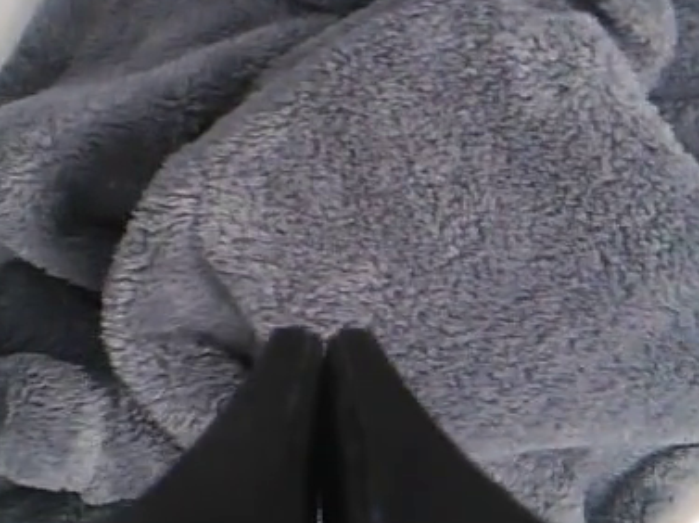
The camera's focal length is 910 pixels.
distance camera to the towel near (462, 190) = 20.6 cm
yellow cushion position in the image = not in the image
